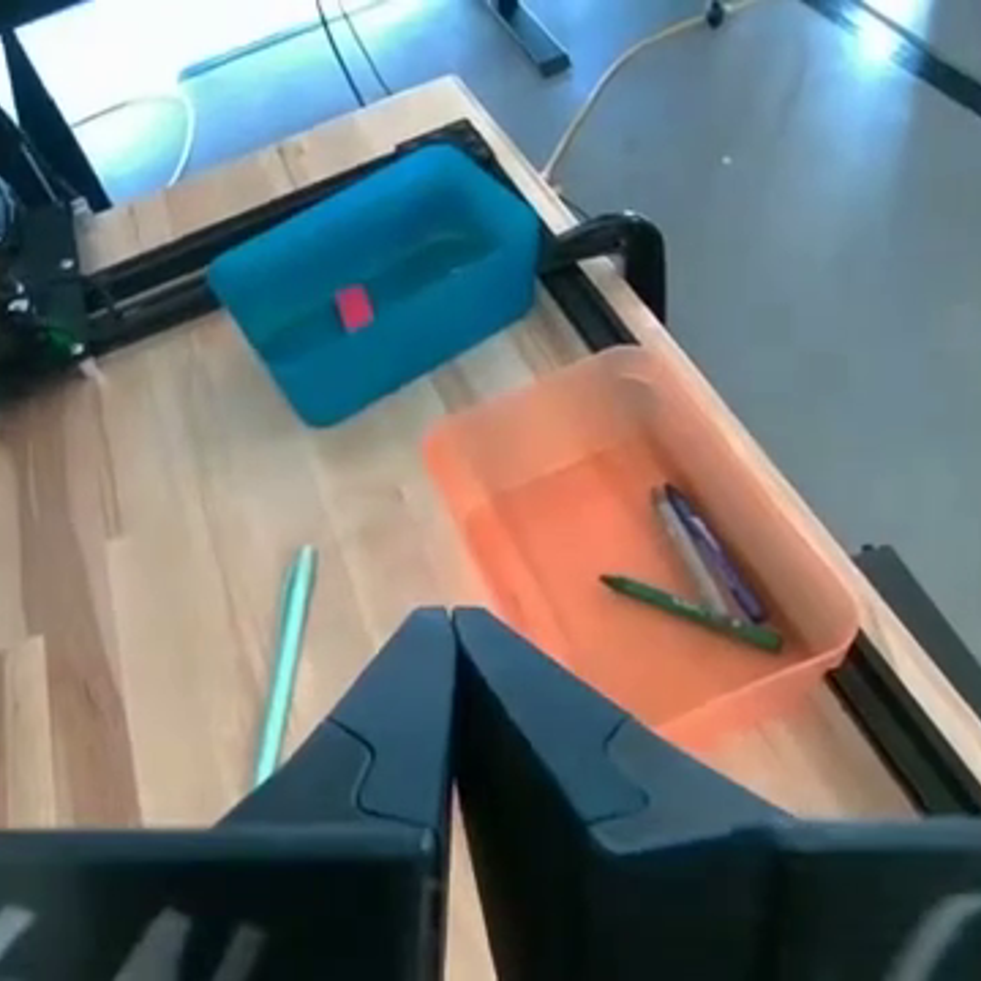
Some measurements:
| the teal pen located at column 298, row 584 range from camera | 19.1 in |
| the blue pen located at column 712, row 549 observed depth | 16.9 in |
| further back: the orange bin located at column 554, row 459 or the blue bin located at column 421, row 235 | the blue bin |
